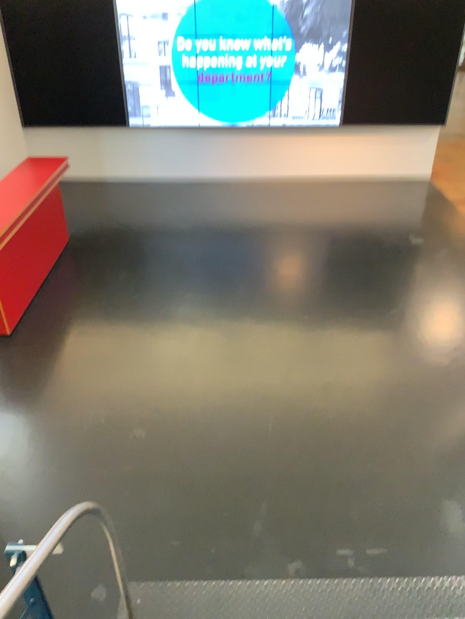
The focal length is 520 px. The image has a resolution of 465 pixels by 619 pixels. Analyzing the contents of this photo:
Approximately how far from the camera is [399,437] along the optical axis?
11.9ft

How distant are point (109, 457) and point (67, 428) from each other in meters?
0.44

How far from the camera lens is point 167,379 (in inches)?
163

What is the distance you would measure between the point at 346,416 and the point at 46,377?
2.38 metres

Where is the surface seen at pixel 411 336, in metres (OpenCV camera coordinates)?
(1.64, 0.30, 4.68)

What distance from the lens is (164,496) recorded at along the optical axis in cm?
319

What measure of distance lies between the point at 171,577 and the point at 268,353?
7.15 feet

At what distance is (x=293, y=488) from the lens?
326 cm

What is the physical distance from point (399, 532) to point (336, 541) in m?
0.38

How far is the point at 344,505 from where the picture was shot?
10.3 ft

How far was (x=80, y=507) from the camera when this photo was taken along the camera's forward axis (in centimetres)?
170

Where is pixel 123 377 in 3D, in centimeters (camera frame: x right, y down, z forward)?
(-87, 60, 417)

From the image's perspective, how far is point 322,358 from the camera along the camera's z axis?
4.41 m

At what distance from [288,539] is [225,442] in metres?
0.83

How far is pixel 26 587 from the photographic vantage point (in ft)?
5.09

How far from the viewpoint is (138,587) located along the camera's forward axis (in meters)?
2.54

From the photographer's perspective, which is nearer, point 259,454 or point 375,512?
point 375,512

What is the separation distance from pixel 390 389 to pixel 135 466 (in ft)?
6.66

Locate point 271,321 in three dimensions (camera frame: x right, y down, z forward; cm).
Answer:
(38, 18, 492)
